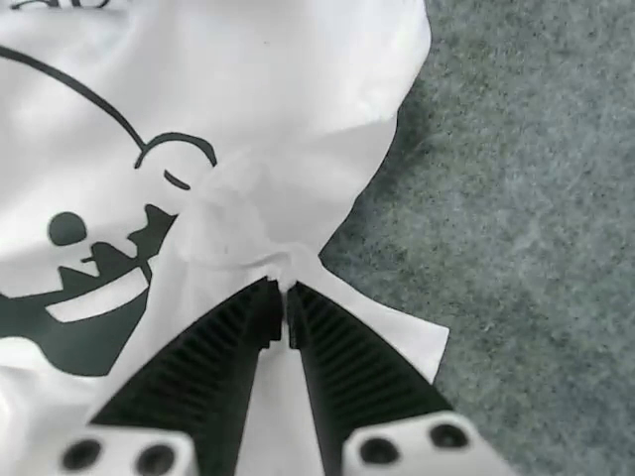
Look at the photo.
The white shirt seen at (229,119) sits 15 centimeters from the camera.
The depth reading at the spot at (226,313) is 11 centimeters.
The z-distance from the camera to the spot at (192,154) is 15 centimeters.
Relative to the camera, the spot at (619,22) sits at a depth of 15 centimeters.
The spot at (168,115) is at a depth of 15 centimeters.
